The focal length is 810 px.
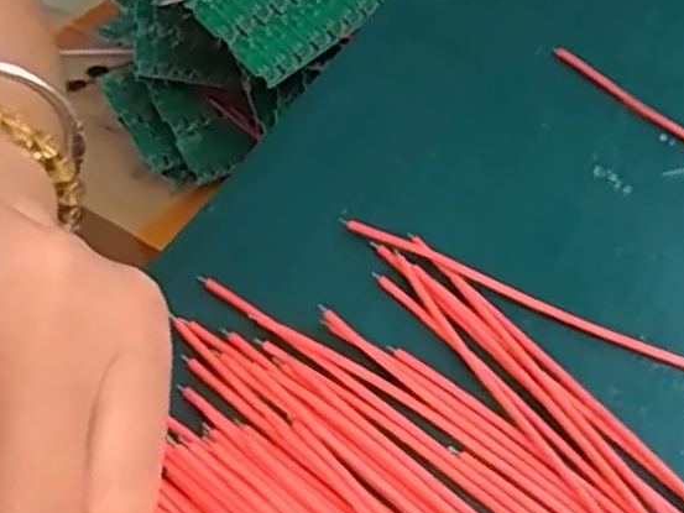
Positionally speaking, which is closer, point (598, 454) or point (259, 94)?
point (598, 454)

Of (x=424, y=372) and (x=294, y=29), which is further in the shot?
(x=294, y=29)

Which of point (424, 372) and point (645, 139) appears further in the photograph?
point (645, 139)

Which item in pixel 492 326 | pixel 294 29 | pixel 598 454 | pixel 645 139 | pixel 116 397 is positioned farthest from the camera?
pixel 294 29

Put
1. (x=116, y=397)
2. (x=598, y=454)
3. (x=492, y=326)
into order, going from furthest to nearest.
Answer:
1. (x=492, y=326)
2. (x=598, y=454)
3. (x=116, y=397)

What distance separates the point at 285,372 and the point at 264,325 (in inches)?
0.58

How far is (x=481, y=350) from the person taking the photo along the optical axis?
0.200 meters

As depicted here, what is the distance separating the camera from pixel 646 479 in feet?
0.580

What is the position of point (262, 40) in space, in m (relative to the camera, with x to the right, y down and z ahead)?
(-0.051, -0.144, 0.543)

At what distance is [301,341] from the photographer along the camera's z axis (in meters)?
0.205

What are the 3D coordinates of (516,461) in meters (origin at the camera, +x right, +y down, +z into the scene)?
(0.040, 0.047, 0.183)

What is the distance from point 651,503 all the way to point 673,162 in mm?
108

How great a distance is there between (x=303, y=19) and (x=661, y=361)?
415mm

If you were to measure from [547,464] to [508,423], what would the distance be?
0.013m

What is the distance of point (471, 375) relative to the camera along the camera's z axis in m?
0.197

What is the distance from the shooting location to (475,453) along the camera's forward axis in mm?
185

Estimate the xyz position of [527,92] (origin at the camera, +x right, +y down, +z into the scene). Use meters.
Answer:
(0.064, -0.057, 0.271)

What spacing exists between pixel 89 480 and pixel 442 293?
0.358ft

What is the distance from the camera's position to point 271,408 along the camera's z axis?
196 mm

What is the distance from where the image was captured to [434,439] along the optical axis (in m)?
0.188

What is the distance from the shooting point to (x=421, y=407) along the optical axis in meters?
0.194

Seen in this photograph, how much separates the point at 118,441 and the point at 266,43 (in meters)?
0.446

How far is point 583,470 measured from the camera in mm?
180
